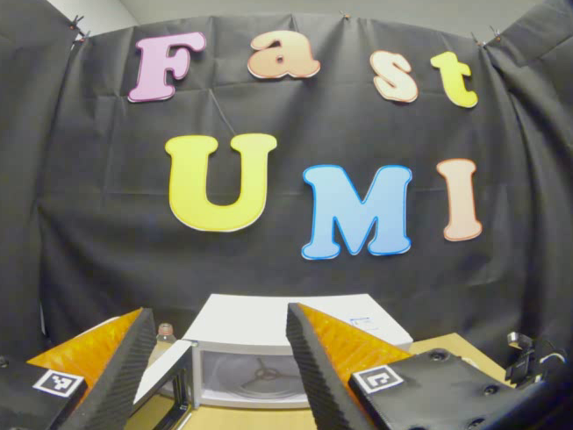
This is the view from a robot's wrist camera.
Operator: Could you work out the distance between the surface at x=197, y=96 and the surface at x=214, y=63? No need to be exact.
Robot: 17 cm
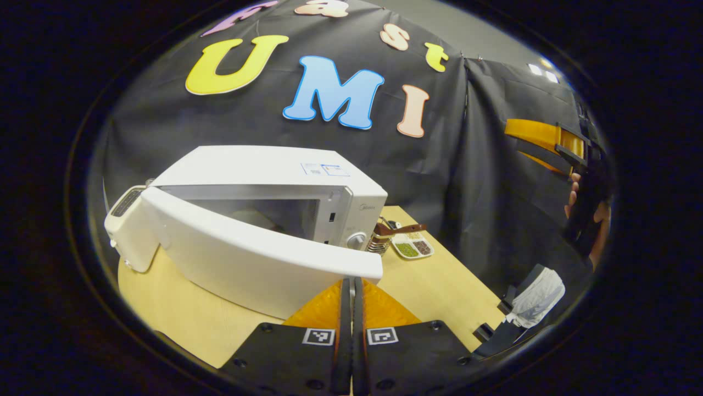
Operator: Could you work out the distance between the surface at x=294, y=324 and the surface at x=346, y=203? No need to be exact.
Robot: 26 cm
